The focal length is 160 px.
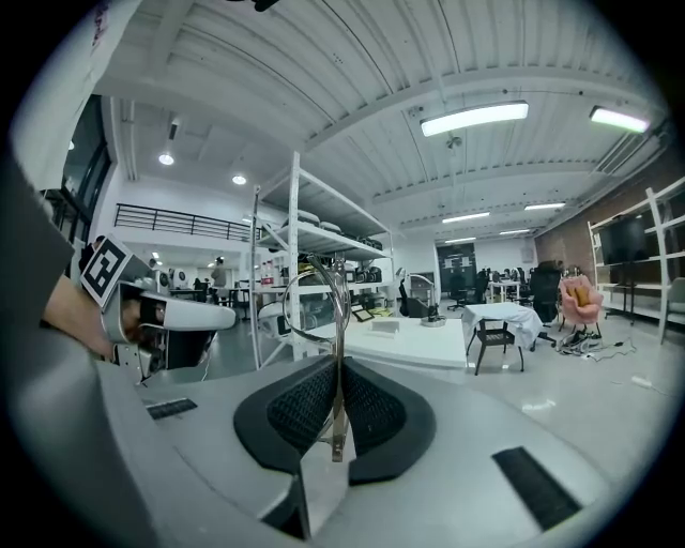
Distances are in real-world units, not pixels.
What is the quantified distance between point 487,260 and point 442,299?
74.27 inches

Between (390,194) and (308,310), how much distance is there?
296.0 cm

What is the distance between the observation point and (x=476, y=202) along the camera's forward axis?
324.6 cm

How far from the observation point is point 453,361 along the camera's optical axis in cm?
43.7

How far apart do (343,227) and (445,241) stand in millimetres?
4066

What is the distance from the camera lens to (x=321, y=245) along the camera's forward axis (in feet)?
5.271

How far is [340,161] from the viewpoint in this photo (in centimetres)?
221.3

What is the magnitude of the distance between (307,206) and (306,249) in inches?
18.88

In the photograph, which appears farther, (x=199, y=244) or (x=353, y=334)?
(x=199, y=244)

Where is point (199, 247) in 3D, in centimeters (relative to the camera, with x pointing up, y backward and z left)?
(86.7, -437.2, 485.4)

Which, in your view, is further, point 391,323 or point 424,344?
point 391,323

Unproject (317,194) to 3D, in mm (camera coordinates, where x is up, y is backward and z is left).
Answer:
(710, -1353, 231)

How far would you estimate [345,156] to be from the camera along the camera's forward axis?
2.123 meters

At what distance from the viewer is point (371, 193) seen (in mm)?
3176

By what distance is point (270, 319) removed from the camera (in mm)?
1050

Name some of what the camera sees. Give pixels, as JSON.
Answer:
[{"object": "glasses", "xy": [341, 322]}]

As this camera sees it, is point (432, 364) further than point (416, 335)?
No

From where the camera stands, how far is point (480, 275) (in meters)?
2.968
